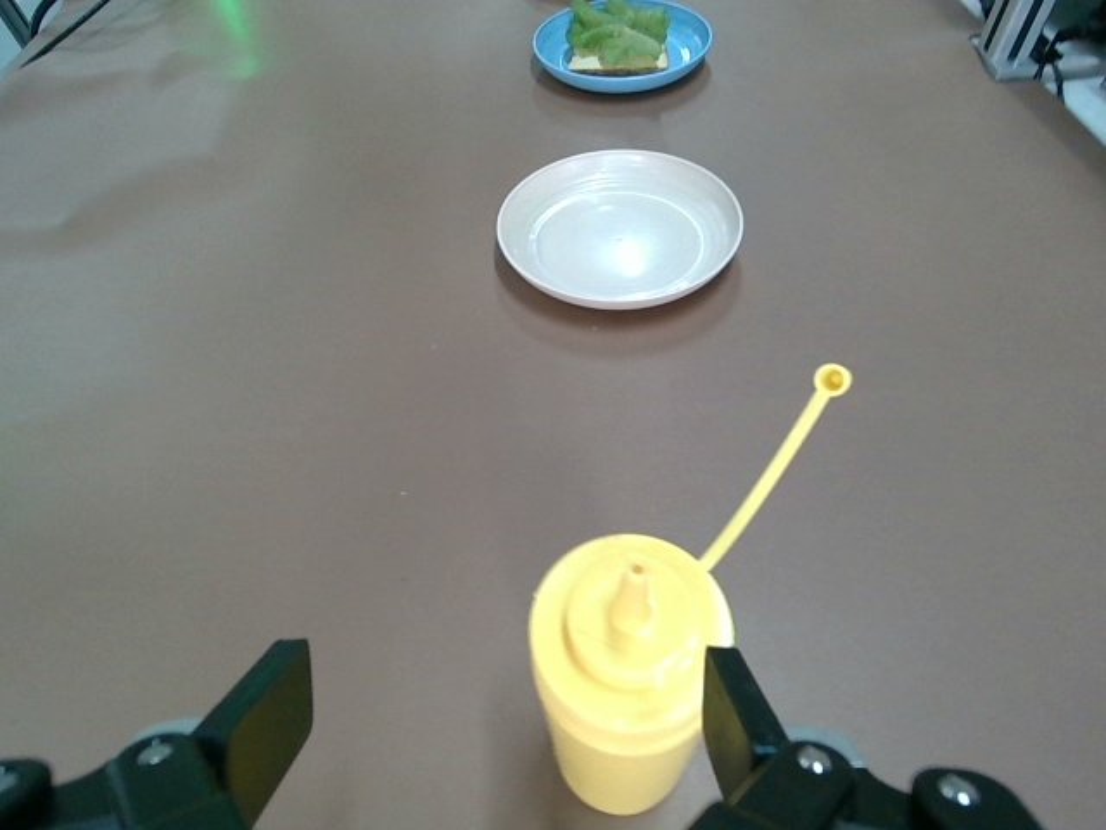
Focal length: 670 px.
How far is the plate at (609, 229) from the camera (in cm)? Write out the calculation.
Real span ~ 19.8 cm
Opposite edges: (496, 229), (742, 229)
Apparent span = 742 - 496 = 246 px
Distance = focal length * real span / apparent span = 670 * 19.8 / 246 = 53.9 cm
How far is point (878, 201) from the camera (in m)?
0.572
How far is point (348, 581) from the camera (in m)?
0.391
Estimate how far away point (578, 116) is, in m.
0.686
